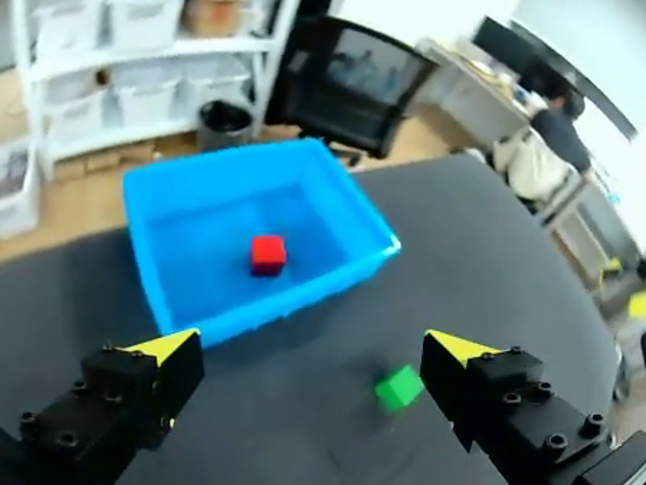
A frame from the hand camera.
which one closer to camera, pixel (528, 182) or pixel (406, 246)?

pixel (406, 246)

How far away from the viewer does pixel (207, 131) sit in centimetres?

112.6

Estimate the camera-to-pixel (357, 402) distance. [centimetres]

25.8

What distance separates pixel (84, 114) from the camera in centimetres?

87.7

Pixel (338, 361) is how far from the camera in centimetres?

27.8

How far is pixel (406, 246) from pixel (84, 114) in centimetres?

129.9

